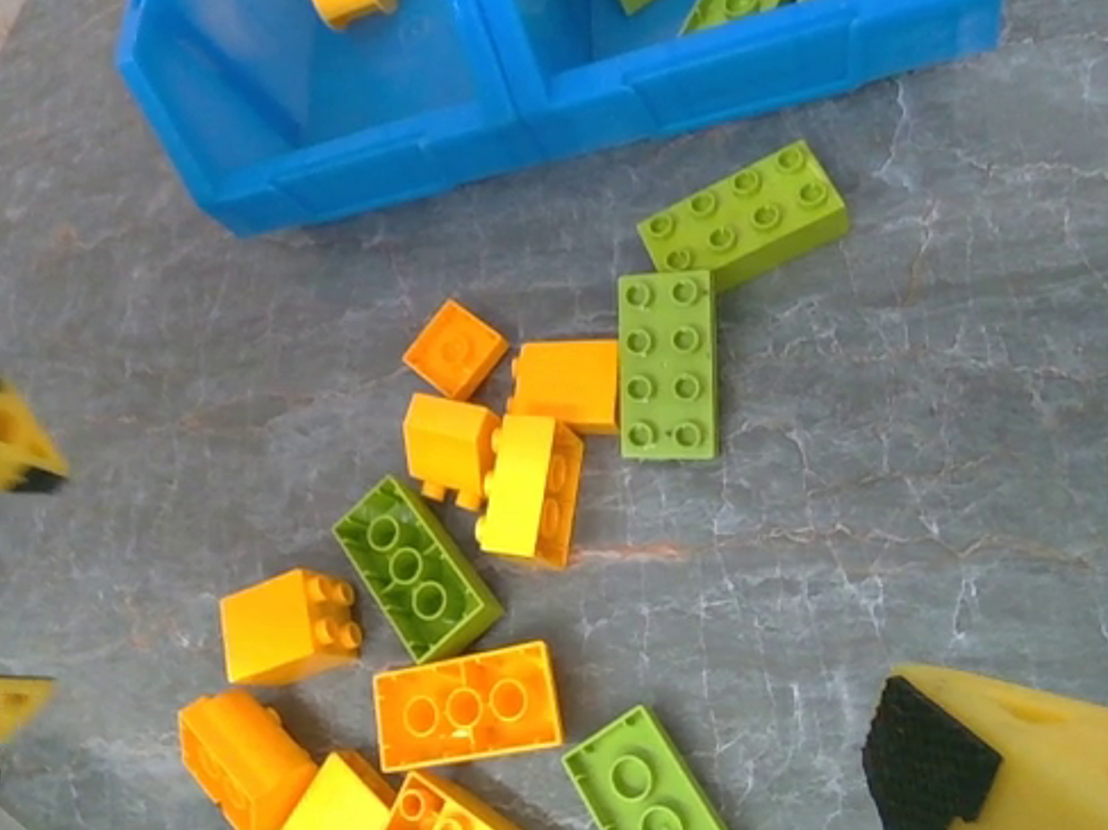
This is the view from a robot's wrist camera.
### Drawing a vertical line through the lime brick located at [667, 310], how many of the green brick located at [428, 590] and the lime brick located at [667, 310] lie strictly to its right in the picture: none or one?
None.

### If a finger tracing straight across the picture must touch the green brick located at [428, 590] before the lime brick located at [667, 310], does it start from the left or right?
Left.

